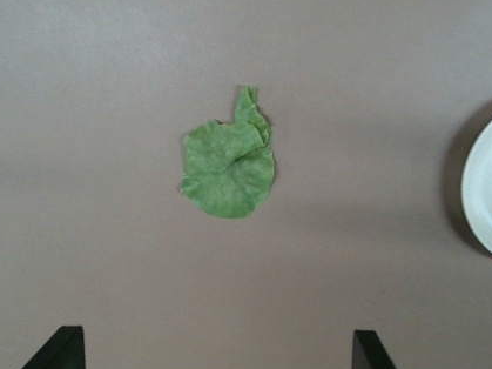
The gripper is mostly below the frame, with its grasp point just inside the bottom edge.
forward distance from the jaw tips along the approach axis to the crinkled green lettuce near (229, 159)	331 mm.
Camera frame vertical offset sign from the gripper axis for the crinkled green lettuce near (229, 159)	Up.
